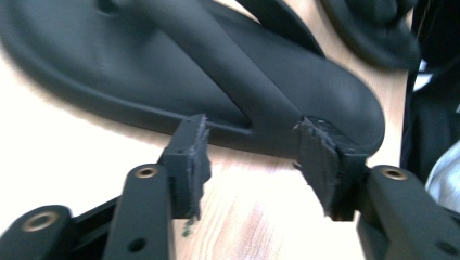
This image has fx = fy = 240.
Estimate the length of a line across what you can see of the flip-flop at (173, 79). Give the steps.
Actual size ≈ 23.9 cm
Opposite edges: (35, 79), (356, 79)
Size in the image = 356 - 35 = 321 px
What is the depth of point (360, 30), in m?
0.253
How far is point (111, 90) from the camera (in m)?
0.137
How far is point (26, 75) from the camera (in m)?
0.137
